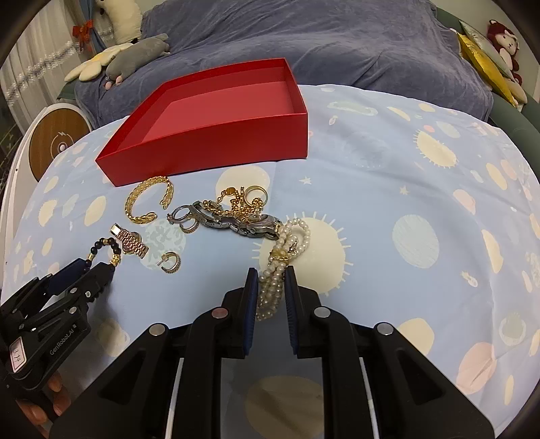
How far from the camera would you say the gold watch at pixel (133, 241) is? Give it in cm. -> 15.8 cm.
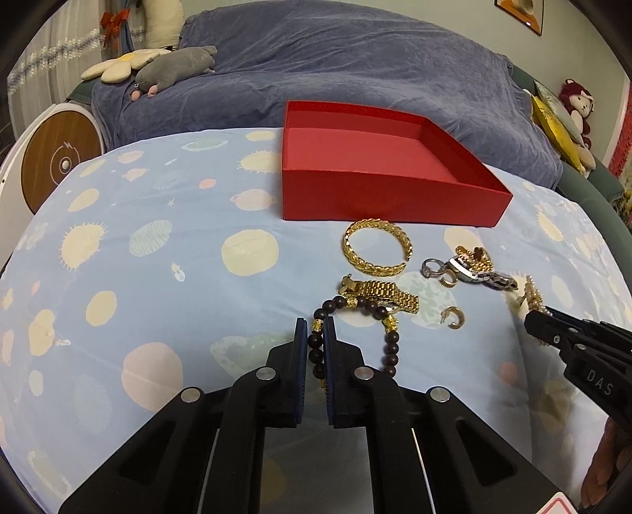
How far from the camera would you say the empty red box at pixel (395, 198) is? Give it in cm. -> 19.4 cm.
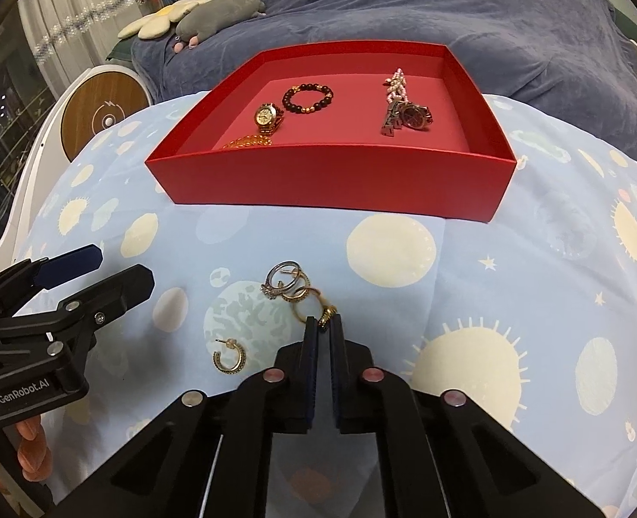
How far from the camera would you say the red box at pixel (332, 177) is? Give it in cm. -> 14.2 cm.
